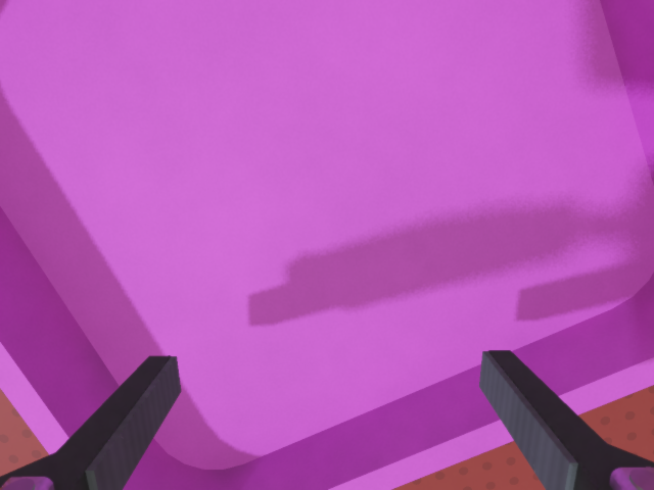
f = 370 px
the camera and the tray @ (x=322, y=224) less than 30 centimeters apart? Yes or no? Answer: yes
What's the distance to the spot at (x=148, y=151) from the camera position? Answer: 10.9 centimeters
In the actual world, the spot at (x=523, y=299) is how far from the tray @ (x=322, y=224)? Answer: 6.9 centimeters
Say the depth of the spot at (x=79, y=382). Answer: 11.1 centimeters
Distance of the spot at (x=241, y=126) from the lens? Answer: 10.7 centimeters
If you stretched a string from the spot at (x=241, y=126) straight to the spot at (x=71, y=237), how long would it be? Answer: 6.3 centimeters
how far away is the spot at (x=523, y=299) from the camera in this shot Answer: 11.9 centimeters
